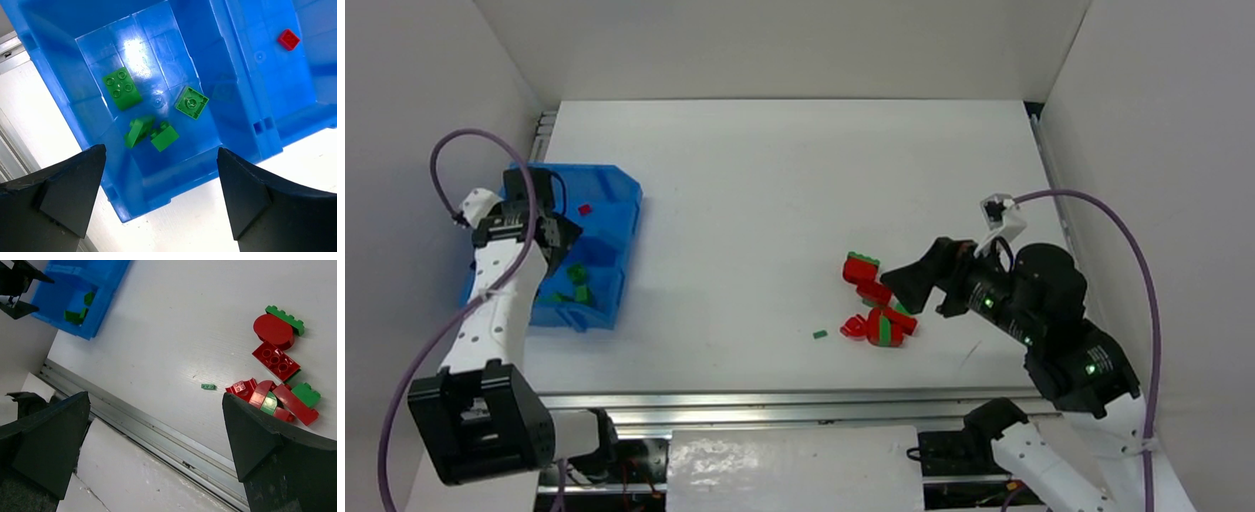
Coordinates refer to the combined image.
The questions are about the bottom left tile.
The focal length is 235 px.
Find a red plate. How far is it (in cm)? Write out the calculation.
Location: (275, 361)
Edges: (259, 345), (293, 375)
Span in pixels = sqrt((293 - 259)**2 + (375 - 345)**2) = 45 px
True span ~ 6.6 cm
Distance = focal length * true span / span in pixels = 235 * 6.6 / 45 = 34.5 cm
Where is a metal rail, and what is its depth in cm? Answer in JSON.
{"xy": [164, 434], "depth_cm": 46.4}
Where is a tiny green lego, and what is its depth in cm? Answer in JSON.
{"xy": [208, 386], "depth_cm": 42.8}
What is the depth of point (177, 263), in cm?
55.6
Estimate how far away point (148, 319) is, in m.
0.562
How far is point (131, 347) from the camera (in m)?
0.571
